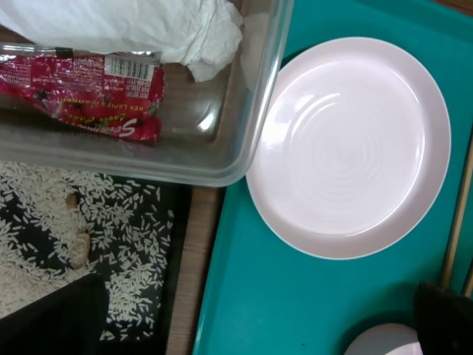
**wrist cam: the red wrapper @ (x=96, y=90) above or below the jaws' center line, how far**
Up by 3.0 cm.

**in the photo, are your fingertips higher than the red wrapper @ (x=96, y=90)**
Nope.

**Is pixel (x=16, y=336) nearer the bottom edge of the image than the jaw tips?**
Yep.

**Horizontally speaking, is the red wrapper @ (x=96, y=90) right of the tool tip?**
Nope.

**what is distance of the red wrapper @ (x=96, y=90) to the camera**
About 22.4 cm.

